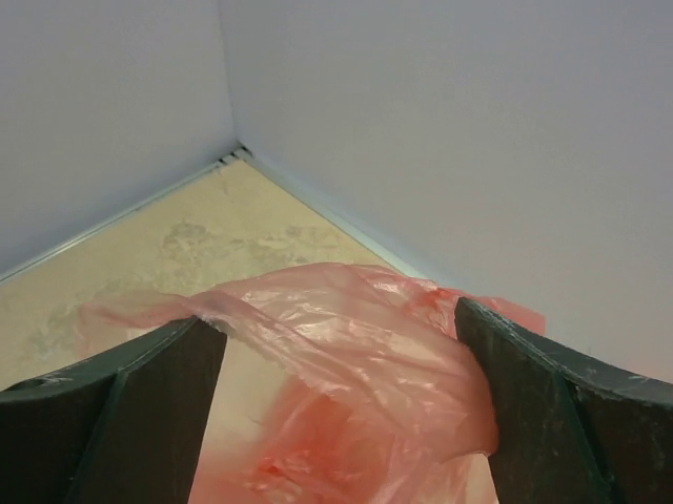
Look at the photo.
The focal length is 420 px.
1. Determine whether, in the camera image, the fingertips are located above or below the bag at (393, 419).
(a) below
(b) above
b
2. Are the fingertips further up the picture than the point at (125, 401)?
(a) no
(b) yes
b
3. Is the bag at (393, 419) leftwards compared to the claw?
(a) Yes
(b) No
b
